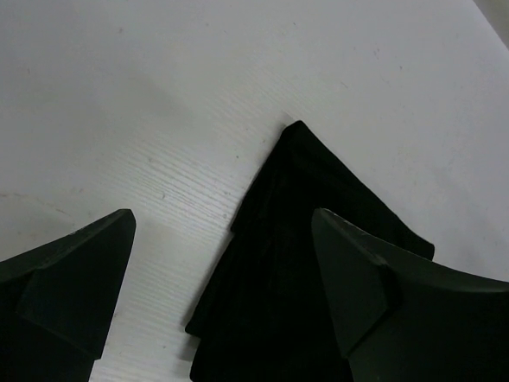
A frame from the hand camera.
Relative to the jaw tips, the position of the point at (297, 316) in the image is lower.
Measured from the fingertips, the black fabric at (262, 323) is 0.141 m away.
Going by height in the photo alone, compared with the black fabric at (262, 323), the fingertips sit higher.
